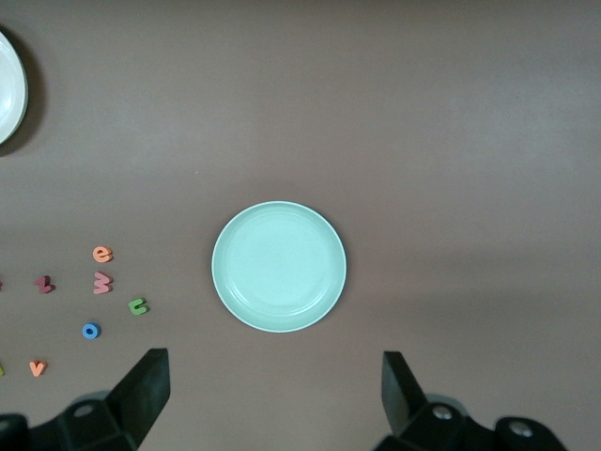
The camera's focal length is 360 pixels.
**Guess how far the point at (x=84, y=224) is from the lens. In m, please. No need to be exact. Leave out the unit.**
0.56

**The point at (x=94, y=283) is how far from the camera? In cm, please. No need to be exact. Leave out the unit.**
57

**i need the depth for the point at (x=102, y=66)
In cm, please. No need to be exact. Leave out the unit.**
53

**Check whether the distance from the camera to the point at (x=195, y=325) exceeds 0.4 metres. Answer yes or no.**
Yes.

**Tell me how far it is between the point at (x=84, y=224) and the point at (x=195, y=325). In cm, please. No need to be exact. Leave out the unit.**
24

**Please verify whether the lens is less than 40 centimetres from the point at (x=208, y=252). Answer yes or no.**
No.

